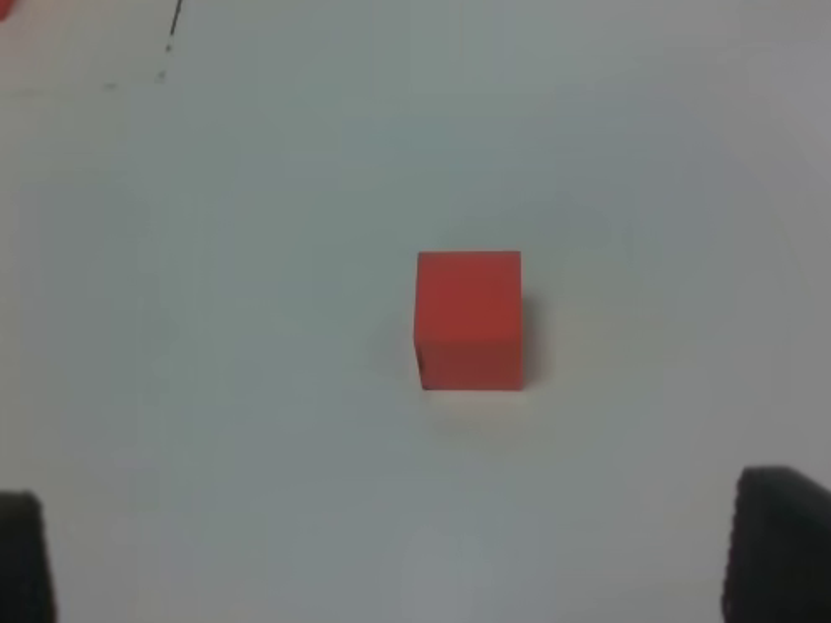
Could you work out how far sideways the hand has to go to line up with the red block?
A) 0.05 meters right
B) 0.05 meters left
Answer: A
How far from the camera would you say the red block is?
A) 0.38 meters
B) 0.13 meters
C) 0.23 meters
Answer: A
